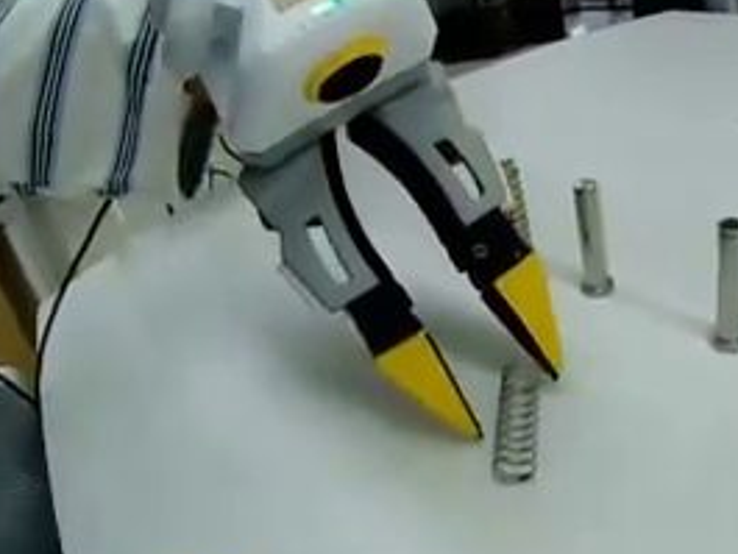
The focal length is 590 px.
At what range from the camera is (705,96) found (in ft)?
1.64

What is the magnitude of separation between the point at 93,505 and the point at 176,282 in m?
0.23

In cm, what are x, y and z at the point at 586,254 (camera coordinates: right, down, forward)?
(10.3, -1.1, 26.8)

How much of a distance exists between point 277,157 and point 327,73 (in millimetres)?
50

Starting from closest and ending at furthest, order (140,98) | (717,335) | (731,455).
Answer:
(731,455), (717,335), (140,98)

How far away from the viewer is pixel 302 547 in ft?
0.68

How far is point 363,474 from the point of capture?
22.8cm

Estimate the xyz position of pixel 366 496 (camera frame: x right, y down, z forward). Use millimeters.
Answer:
(-5, 83, 217)

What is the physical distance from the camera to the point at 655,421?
0.644 feet

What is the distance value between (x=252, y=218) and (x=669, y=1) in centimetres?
475.8

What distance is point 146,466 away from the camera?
0.28 m

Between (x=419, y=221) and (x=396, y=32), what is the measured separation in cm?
25.3

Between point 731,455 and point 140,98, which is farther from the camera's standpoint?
point 140,98

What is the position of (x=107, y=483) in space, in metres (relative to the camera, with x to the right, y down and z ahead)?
(-0.149, 0.101, 0.283)

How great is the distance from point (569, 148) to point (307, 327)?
0.877ft

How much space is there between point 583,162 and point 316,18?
327mm

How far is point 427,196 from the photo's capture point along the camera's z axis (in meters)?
0.23

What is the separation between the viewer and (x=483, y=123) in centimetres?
58.4

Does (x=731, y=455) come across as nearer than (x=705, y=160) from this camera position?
Yes

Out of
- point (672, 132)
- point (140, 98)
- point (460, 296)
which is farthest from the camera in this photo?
point (672, 132)

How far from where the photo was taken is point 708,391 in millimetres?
198

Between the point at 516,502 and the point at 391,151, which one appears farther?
the point at 391,151

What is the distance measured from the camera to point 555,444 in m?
0.21
